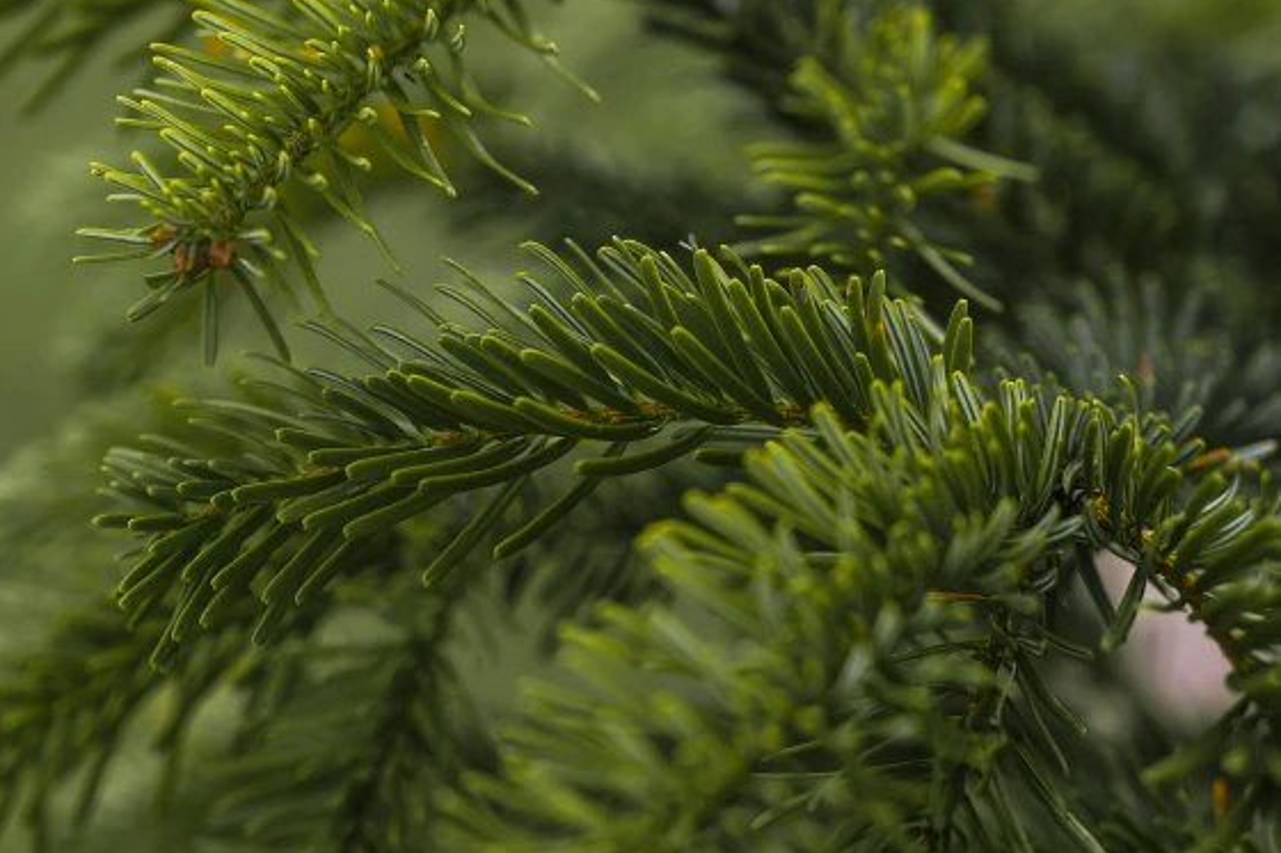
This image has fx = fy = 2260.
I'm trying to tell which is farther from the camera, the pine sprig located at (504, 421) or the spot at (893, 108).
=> spot at (893, 108)
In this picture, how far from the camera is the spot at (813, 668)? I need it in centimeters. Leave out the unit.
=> 24.4
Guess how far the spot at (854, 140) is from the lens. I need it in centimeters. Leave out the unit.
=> 35.3
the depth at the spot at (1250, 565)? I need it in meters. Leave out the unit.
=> 0.279
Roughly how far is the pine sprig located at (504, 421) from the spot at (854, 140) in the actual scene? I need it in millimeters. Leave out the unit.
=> 92
